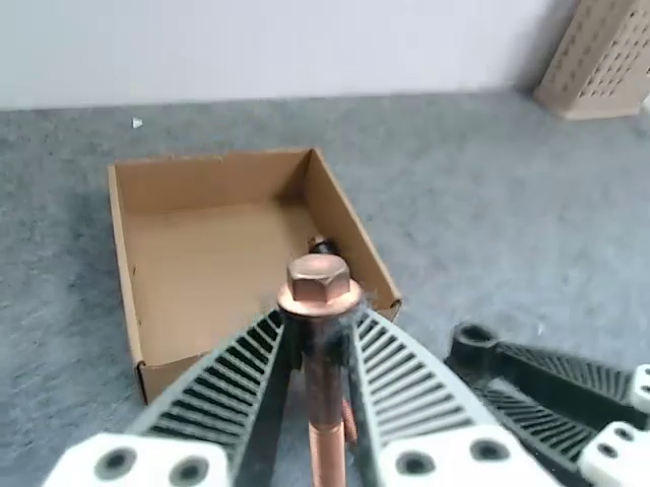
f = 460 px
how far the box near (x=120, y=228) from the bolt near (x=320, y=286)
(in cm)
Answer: 20.6 cm
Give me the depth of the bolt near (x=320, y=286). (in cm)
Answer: 10.3 cm
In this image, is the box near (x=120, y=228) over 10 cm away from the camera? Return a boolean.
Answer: true
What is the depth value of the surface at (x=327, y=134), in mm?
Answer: 464 mm
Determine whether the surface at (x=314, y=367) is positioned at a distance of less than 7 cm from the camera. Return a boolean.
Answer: false
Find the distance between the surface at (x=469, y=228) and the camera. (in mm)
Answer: 405 mm
